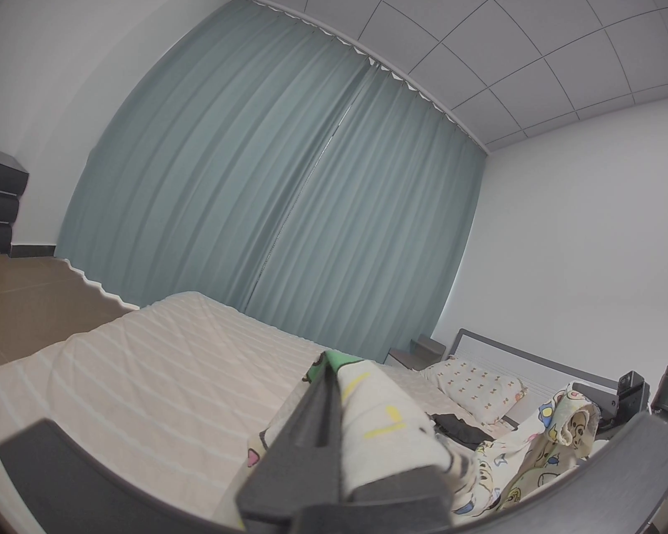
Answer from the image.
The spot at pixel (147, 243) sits 48.0 in from the camera.
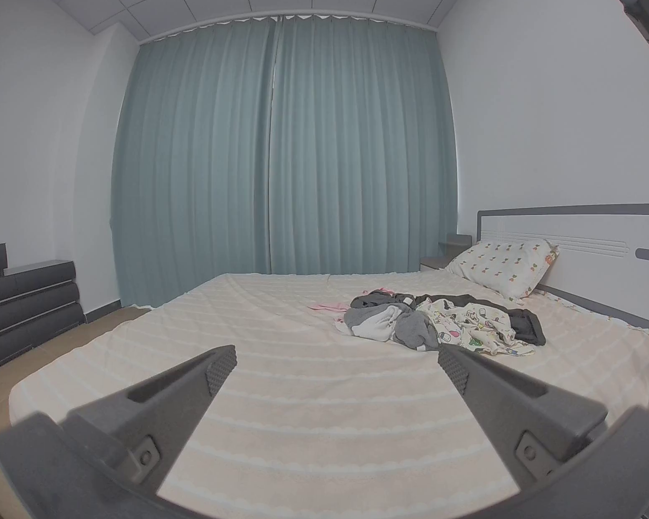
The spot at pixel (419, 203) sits 68.8 in from the camera.
